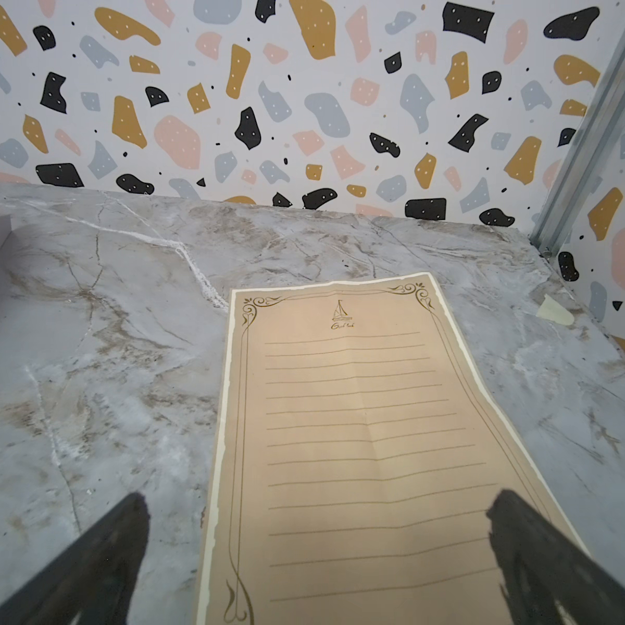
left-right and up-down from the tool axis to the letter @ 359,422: 27 mm right, 77 mm down
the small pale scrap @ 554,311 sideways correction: 227 mm right
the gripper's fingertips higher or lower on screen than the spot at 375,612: higher
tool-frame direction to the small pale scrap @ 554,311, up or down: down
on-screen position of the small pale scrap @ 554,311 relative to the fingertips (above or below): above
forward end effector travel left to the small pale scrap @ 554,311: 234 mm
